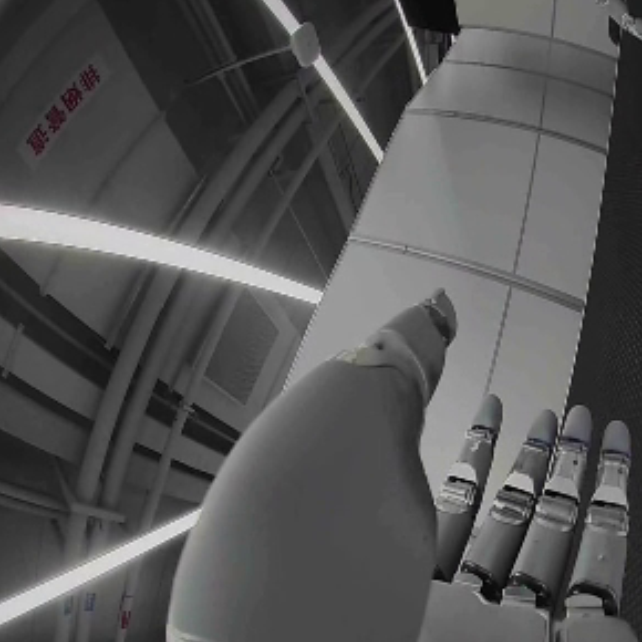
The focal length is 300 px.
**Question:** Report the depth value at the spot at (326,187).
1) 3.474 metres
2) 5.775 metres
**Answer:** 1

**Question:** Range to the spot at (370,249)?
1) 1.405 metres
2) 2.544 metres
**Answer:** 1

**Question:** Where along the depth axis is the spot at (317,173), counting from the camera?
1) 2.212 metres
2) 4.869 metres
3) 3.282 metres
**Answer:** 3

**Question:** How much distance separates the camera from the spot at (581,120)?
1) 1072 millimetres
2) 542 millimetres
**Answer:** 1

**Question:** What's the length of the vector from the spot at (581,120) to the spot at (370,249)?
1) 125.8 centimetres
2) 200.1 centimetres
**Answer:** 1

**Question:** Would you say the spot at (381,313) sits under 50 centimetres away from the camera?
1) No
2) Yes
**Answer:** 1

